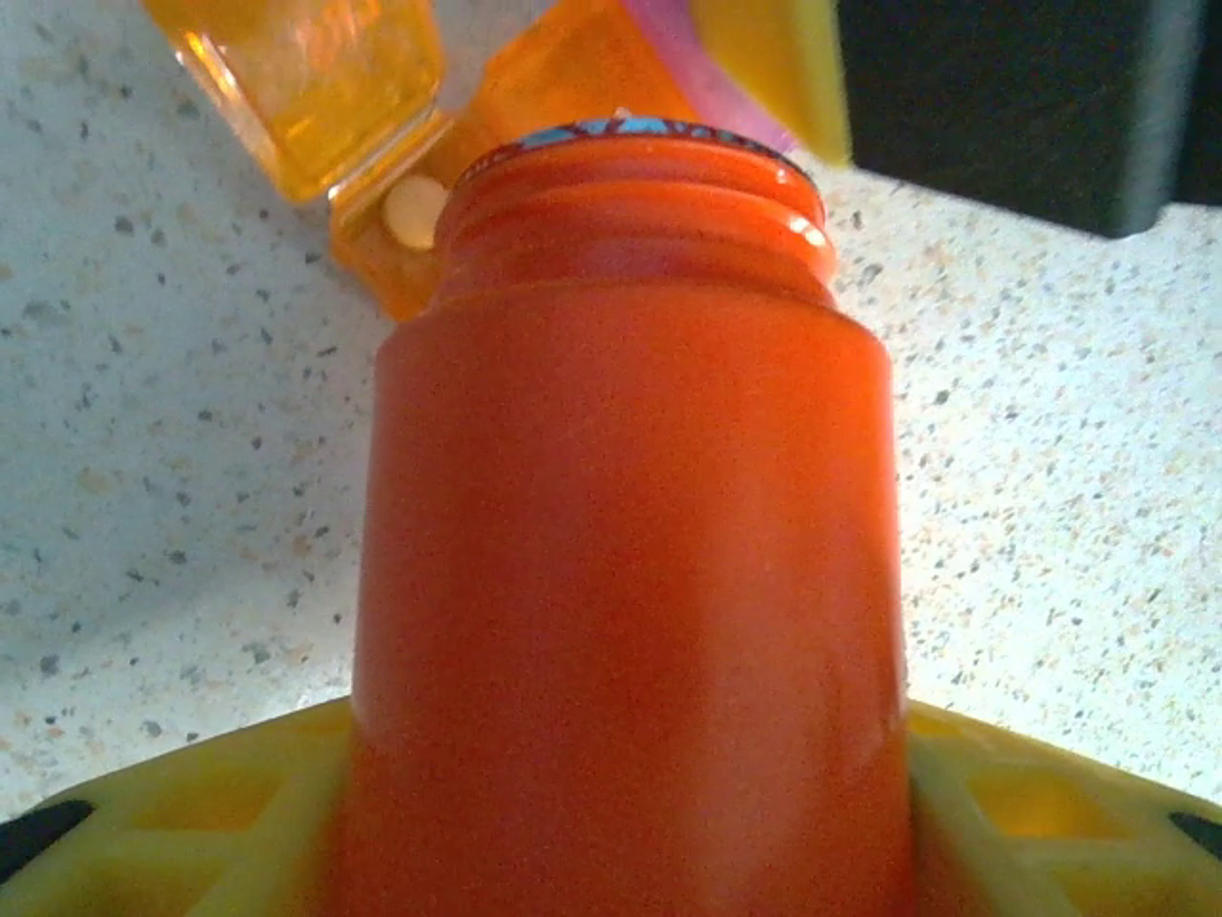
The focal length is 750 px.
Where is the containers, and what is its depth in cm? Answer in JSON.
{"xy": [573, 77], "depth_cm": 11.0}
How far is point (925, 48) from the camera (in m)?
0.081
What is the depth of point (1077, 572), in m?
0.205
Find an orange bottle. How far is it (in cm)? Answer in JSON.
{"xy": [621, 554], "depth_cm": 5.2}
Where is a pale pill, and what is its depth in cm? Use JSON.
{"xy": [409, 211], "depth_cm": 11.6}
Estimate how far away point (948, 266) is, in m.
0.171
